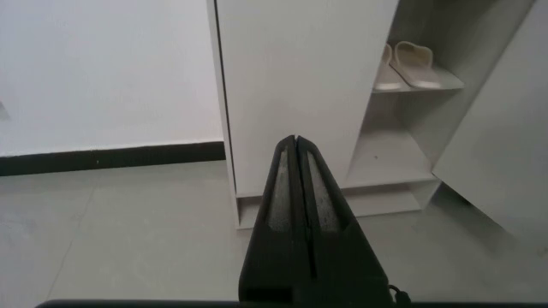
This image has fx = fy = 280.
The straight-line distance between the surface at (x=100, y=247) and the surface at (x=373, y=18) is 78.1 cm.
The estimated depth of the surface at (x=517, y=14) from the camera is 49.3 cm.
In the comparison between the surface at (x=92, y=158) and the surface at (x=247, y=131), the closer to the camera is the surface at (x=247, y=131).
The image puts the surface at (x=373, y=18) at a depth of 40.7 cm.
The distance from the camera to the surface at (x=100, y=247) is 70.4 cm.
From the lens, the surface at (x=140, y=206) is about 79.1 cm away.
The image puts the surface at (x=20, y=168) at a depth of 84.4 cm.
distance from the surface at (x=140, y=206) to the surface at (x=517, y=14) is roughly 93.8 cm
